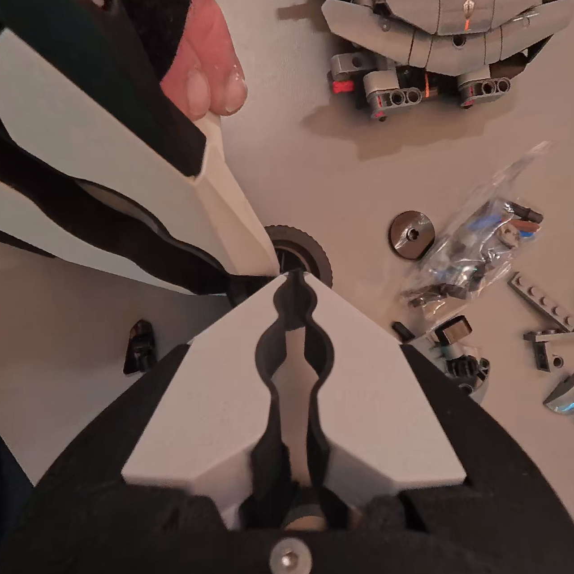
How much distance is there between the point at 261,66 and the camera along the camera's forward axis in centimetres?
17.5

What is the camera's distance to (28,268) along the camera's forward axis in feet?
0.514

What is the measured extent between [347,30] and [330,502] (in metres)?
0.203

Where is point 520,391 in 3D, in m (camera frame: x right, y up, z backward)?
(0.126, -0.057, -0.188)

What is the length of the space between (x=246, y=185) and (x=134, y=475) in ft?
0.446

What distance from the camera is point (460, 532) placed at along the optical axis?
0.053 meters

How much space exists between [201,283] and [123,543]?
0.325 feet

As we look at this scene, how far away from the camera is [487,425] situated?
2.81 inches

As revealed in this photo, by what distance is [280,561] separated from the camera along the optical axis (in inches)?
1.89

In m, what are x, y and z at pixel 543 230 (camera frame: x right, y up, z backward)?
(0.139, 0.029, -0.194)

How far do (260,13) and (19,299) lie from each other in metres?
0.167

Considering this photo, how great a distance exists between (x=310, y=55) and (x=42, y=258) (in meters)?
0.152

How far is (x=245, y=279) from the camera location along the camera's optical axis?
14.8cm

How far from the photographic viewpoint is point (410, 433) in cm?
6.9

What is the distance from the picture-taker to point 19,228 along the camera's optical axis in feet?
0.365

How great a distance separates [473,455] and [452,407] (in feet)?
0.038

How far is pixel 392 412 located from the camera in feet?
0.243

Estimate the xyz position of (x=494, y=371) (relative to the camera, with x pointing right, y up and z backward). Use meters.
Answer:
(0.110, -0.046, -0.186)
